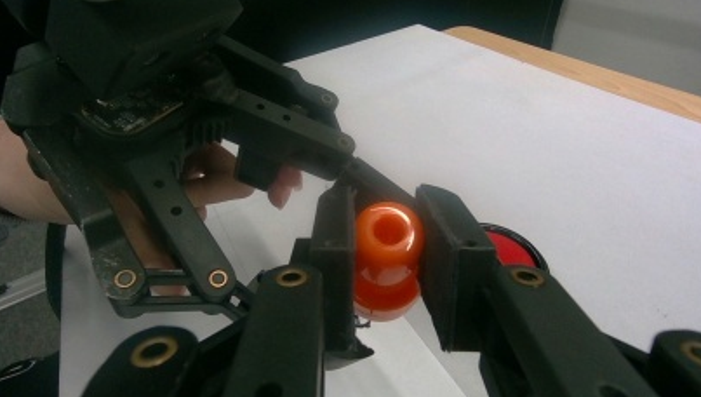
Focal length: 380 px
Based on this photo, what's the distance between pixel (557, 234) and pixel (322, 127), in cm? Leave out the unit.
18.9
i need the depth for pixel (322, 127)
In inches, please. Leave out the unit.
5.5
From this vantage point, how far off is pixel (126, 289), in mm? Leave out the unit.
99
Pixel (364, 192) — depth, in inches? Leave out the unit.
5.8
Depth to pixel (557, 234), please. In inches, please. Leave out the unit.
9.7
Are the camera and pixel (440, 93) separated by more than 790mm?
no
